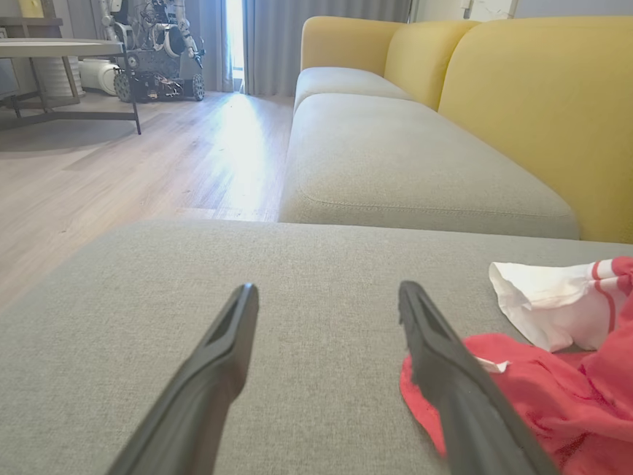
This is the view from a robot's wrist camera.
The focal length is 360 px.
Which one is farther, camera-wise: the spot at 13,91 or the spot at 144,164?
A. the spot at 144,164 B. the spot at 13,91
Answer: B. the spot at 13,91
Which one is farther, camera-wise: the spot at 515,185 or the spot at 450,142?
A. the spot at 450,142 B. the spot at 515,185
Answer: A. the spot at 450,142
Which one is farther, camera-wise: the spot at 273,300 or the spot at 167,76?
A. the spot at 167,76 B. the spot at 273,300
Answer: A. the spot at 167,76
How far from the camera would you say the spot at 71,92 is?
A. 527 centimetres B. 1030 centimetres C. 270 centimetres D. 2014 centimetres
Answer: C. 270 centimetres
